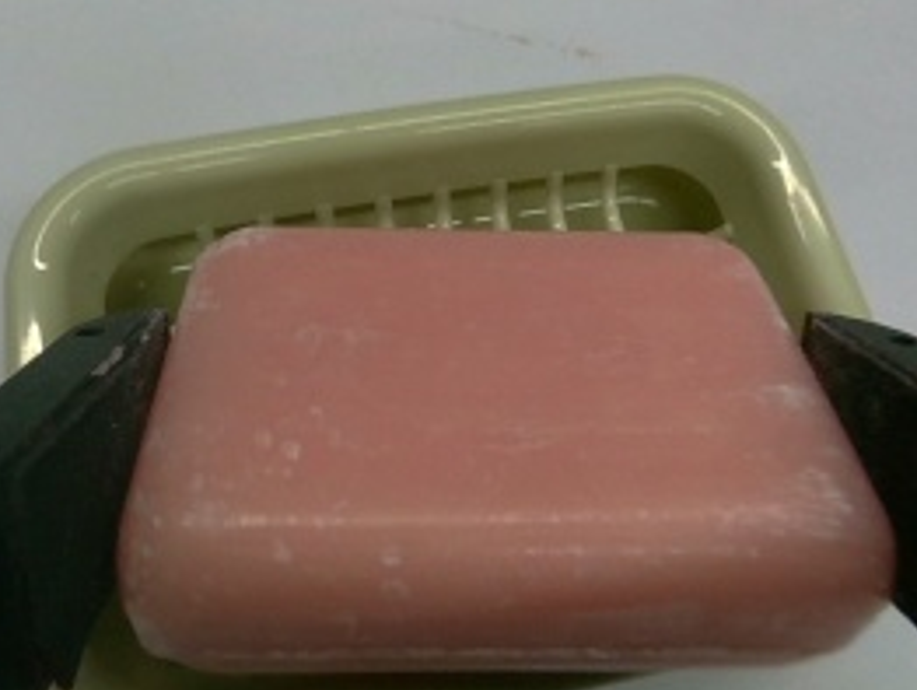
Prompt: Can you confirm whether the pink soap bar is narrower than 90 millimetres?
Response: Yes.

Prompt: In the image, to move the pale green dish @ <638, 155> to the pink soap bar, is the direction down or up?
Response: Down.

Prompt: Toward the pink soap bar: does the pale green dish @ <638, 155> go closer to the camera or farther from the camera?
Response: Closer.

